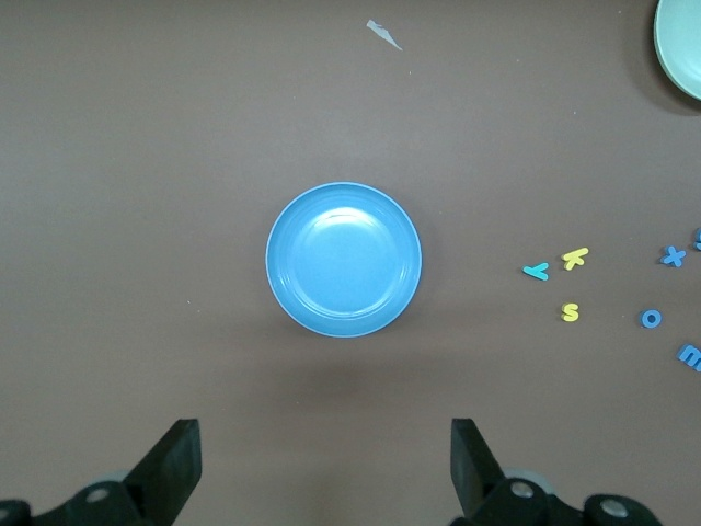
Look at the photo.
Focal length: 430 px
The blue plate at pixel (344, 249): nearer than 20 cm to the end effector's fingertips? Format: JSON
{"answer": false}
